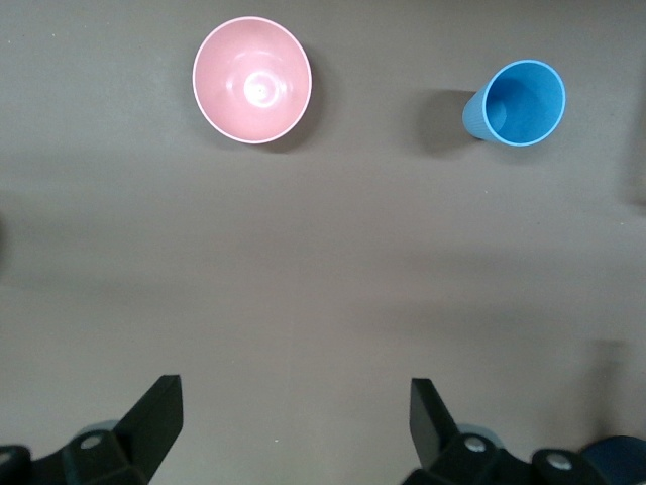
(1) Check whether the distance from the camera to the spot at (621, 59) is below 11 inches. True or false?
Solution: false
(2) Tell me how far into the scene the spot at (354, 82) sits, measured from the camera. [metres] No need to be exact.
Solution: 0.49 metres
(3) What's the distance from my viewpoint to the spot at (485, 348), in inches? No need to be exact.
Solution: 22 inches
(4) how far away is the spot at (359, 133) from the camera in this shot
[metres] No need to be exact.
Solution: 0.50 metres
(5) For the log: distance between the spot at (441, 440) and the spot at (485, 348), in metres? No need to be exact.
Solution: 0.49 metres
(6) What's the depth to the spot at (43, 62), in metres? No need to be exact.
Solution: 0.49 metres
